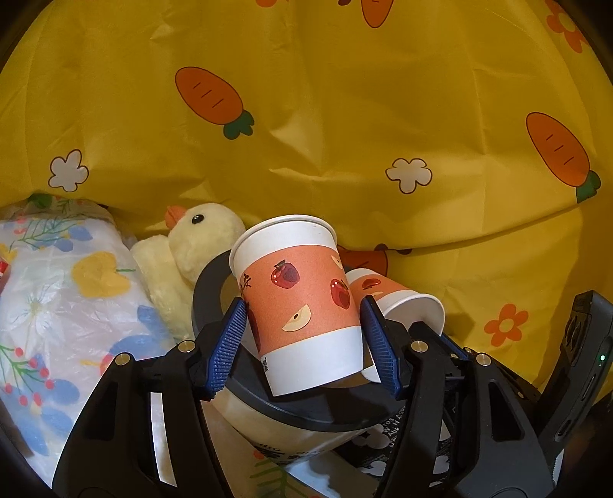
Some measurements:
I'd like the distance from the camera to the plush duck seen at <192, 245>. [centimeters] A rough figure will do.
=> 28
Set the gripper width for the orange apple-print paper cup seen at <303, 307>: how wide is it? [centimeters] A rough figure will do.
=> 5
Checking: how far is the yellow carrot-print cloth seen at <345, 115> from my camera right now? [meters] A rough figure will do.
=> 0.29
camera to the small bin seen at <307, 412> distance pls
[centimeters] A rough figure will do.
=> 10
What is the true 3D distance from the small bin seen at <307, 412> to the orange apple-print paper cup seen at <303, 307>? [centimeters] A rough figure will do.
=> 7
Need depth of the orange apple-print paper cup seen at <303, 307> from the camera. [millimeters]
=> 101
